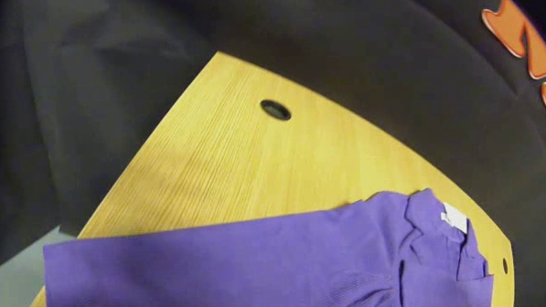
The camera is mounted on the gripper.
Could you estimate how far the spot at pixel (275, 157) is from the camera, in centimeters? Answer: 45.3 cm
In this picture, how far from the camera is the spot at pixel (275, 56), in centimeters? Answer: 60.7 cm
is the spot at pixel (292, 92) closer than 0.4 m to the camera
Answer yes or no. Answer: no
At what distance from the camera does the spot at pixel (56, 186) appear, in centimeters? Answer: 79.5 cm
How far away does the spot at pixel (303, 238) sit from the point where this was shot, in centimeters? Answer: 32.7 cm
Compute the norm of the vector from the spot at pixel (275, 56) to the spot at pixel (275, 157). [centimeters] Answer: 28.7 cm
